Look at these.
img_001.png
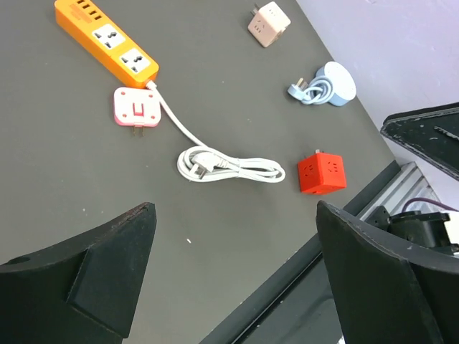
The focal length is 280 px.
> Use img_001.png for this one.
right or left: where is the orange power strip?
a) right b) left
b) left
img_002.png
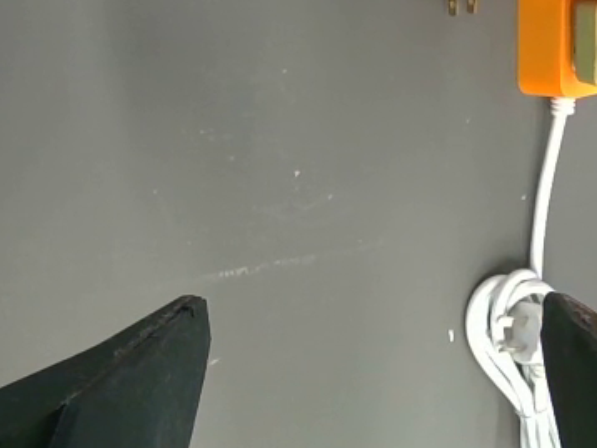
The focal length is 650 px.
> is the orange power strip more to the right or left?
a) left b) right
b) right
